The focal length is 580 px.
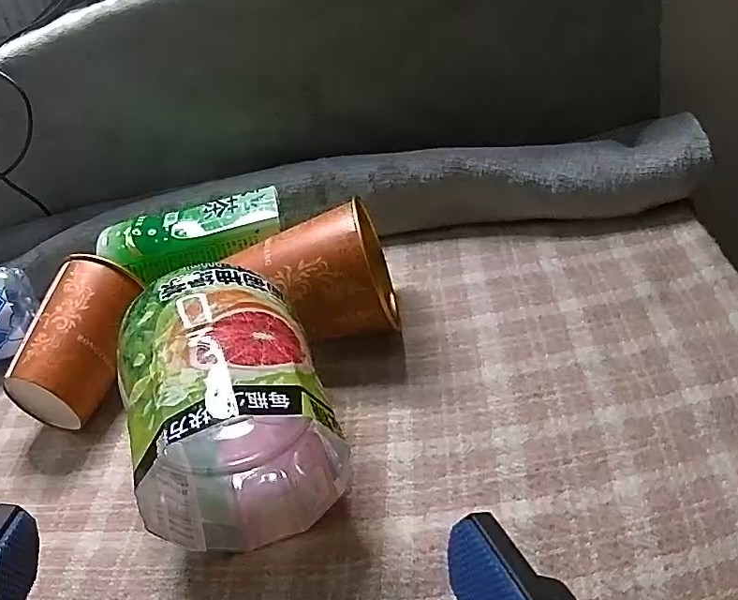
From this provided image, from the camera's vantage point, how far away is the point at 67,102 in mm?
364

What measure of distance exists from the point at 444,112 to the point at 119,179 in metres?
0.244

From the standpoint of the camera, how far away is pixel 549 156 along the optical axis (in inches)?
13.61

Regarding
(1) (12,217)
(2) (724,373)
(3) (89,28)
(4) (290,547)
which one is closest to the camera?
(4) (290,547)

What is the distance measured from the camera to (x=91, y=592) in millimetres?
199

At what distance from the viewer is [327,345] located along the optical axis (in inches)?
12.12

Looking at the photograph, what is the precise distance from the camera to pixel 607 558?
0.184 m

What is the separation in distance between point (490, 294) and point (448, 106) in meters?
0.143

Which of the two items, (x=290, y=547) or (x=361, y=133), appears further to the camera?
(x=361, y=133)

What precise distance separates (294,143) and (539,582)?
13.93 inches

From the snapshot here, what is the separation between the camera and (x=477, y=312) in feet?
1.011

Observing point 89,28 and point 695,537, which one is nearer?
point 695,537

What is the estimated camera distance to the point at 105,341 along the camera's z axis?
0.284 metres

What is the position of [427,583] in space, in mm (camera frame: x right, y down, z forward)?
(25, 99, 189)

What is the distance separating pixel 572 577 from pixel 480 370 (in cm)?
11.4

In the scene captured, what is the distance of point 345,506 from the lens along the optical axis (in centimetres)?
22.3

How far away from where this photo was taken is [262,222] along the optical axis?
0.322 metres

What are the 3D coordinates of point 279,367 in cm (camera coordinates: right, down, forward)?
(-3.1, 2.3, 19.7)

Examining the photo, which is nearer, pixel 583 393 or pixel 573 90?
pixel 583 393

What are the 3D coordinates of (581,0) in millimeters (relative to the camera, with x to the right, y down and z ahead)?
(151, -198, 331)

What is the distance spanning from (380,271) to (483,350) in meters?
0.064

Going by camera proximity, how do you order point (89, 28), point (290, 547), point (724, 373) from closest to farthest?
point (290, 547) < point (724, 373) < point (89, 28)

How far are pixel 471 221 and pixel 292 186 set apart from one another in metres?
0.116
